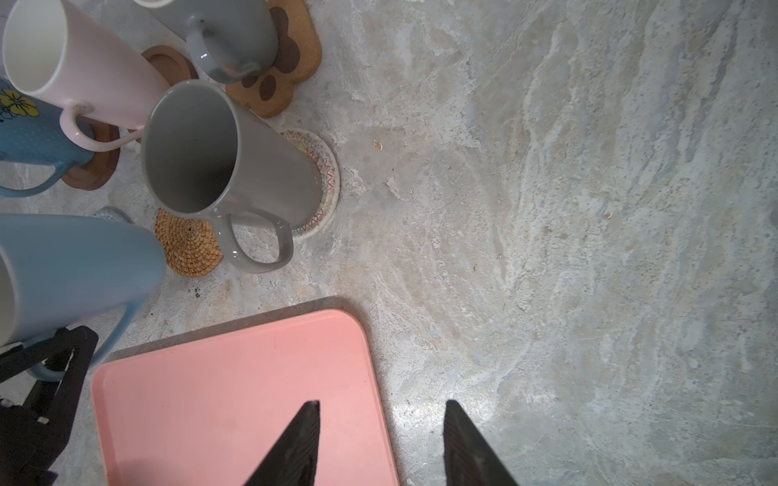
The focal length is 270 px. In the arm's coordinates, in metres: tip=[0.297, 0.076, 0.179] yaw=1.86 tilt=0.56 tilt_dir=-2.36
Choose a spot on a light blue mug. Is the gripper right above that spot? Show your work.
Light blue mug: pixel (76, 269)
Where the gripper would land: (422, 323)
Offset right in the picture ≈ -0.232 m
Offset up in the picture ≈ 0.048 m
Picture right, in the arm's axes = (cos(yaw), sin(yaw)) = (cos(1.86), sin(1.86)) = (-0.285, 0.958)
Picture up, in the arm's axes = (-sin(yaw), cos(yaw)) = (-0.958, -0.285)
Move = offset right · picture right + offset up · picture up = -0.232 · (-0.285, 0.958) + 0.048 · (-0.958, -0.285) = (0.020, -0.236) m
Goal = tip + move = (0.297, 0.076) + (0.020, -0.236) = (0.317, -0.160) m
Length of the move = √(0.020² + (-0.236)²) = 0.237 m
Lined up (within 0.02 m)? 0.237 ≥ 0.02, so no
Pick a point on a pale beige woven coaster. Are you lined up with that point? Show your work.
Pale beige woven coaster: pixel (326, 176)
Where the gripper would land: (422, 323)
Offset right in the picture ≈ -0.094 m
Offset up in the picture ≈ 0.133 m
Picture right, in the arm's axes = (cos(yaw), sin(yaw)) = (cos(1.86), sin(1.86)) = (-0.285, 0.958)
Picture up, in the arm's axes = (-sin(yaw), cos(yaw)) = (-0.958, -0.285)
Move = offset right · picture right + offset up · picture up = -0.094 · (-0.285, 0.958) + 0.133 · (-0.958, -0.285) = (-0.101, -0.128) m
Goal = tip + move = (0.297, 0.076) + (-0.101, -0.128) = (0.196, -0.052) m
Length of the move = √((-0.101)² + (-0.128)²) = 0.163 m
Lined up (within 0.02 m)? 0.163 ≥ 0.02, so no
